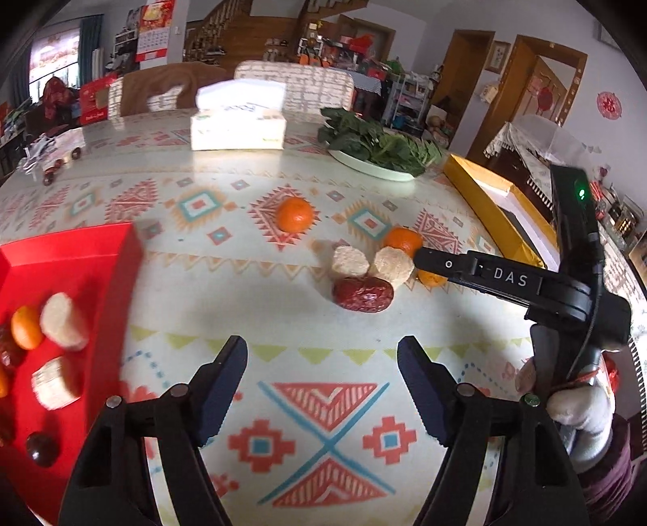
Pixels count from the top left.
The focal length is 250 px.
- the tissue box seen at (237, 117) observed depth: 28 centimeters
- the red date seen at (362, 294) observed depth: 17 centimeters
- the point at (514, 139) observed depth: 110 centimeters
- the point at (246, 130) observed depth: 30 centimeters
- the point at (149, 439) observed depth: 9 centimeters
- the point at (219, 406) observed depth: 8 centimeters
